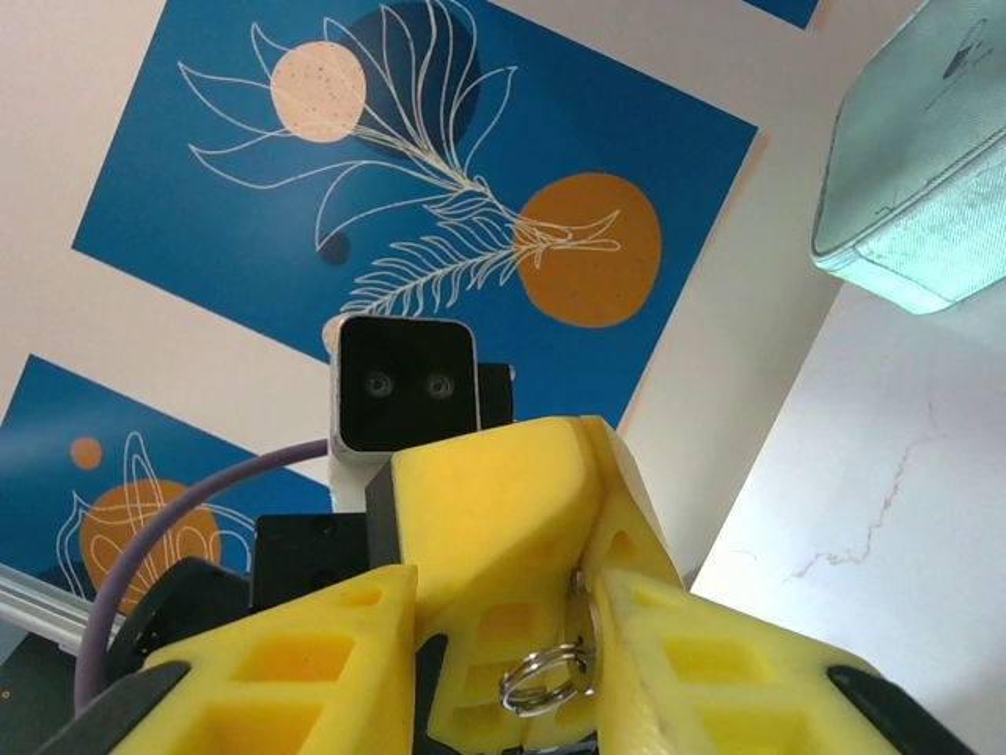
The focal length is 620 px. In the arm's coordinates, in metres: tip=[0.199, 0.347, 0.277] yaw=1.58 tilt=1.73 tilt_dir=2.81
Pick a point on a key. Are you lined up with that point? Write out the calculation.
Key: at (574, 612)
Going straight down, the gripper lands at: (508, 599)
Offset right in the image ≈ 0.000 m
Offset up in the image ≈ 0.005 m (as if seen from straight overhead; perspective puts the point's pixel below the landing spot)
Image right, in the arm's axes = (cos(yaw), sin(yaw)) = (cos(1.58), sin(1.58)) = (-0.009, 1.000)
Image up, in the arm's axes = (-sin(yaw), cos(yaw)) = (-1.000, -0.009)
Move = offset right * image right + offset up * image up = 0.000 * (-0.009, 1.000) + 0.005 * (-1.000, -0.009) = (-0.005, 0.000) m
Goal = tip + move = (0.199, 0.347) + (-0.005, 0.000) = (0.194, 0.347) m
Distance to move = sqrt((-0.005)^2 + 0.000^2) = 0.005 m
Lined up (within 0.02 m)? 0.005 < 0.02, so yes
